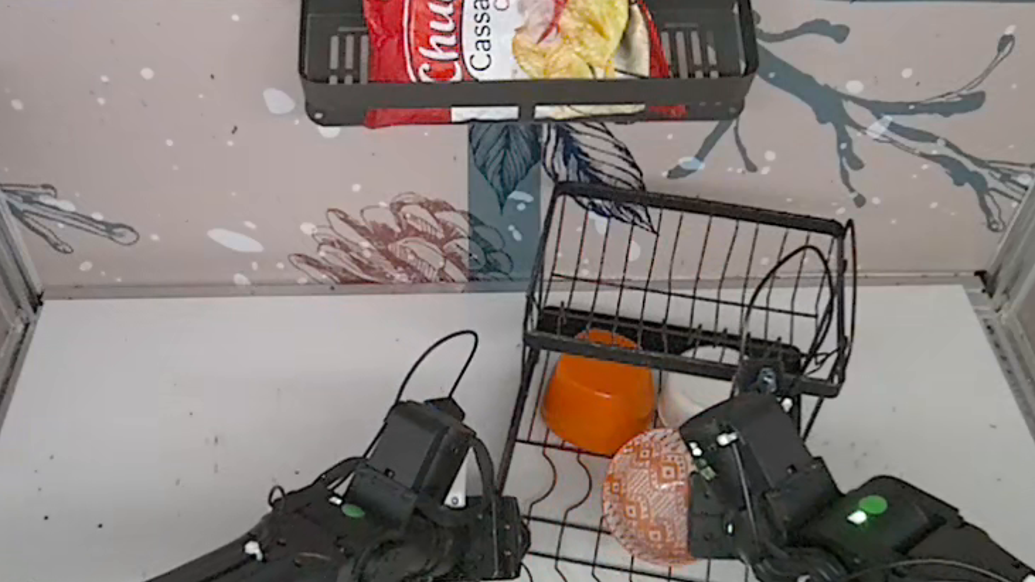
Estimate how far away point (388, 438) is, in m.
0.714
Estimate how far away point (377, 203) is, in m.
1.188
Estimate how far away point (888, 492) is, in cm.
59.6
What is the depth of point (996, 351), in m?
1.198
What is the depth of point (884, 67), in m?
1.062
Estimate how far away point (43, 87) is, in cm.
107.2
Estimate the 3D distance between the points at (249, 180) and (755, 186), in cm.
57.8
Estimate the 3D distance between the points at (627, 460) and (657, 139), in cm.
42.9
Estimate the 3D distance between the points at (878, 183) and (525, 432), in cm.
50.6
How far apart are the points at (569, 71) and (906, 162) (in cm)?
47.7
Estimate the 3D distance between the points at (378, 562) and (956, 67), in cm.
82.0
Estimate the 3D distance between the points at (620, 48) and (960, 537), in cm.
50.4
